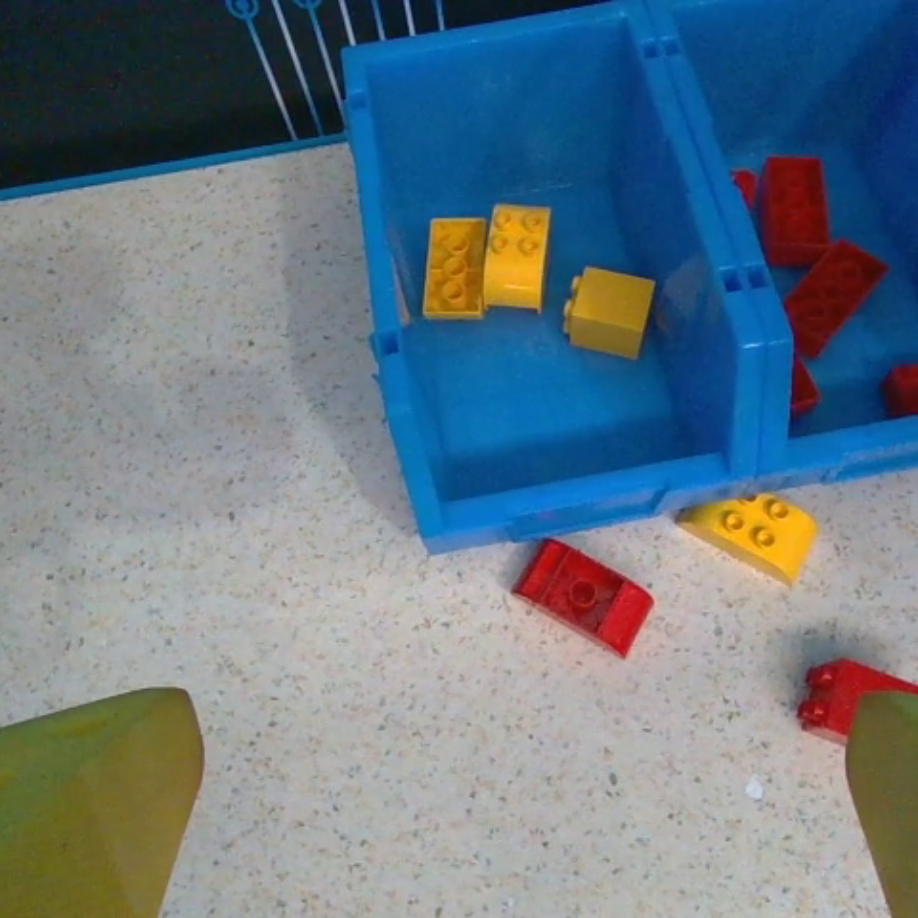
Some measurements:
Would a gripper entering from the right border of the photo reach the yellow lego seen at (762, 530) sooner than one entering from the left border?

Yes

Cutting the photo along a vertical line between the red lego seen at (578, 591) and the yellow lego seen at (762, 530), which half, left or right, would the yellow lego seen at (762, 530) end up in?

Right

